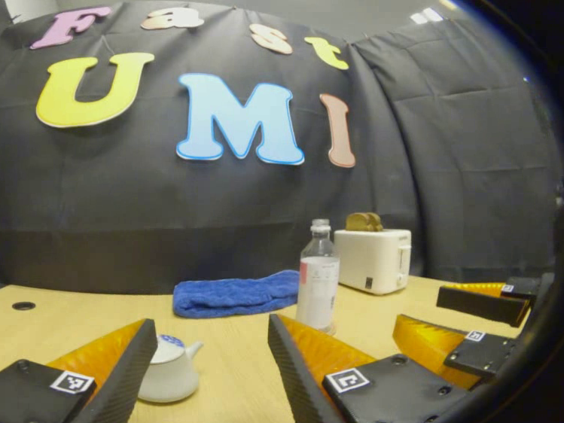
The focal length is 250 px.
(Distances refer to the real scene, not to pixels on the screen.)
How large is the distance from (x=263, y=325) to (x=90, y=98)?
0.781 meters

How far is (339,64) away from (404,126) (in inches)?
17.63

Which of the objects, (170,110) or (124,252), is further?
(170,110)

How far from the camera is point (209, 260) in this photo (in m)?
0.585

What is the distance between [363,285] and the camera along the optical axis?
600 mm

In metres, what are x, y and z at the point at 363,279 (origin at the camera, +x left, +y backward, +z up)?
(-0.230, -0.606, -0.200)

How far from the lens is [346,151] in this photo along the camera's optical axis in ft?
2.830

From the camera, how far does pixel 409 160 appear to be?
1008mm

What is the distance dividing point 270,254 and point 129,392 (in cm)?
61.7

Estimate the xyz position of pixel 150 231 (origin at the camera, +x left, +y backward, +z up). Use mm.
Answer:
(314, -513, -55)

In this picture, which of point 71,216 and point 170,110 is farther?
point 170,110

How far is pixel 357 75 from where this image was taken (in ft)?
3.282

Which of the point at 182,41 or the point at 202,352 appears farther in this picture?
the point at 182,41

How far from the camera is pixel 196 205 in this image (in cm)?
57.5

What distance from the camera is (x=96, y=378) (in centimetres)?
5.0

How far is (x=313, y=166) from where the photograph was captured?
2.534 feet

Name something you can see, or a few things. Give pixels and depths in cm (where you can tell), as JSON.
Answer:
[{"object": "teapot", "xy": [169, 372], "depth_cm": 15.7}, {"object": "desk", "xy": [225, 421]}]

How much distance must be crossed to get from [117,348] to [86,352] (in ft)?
0.052
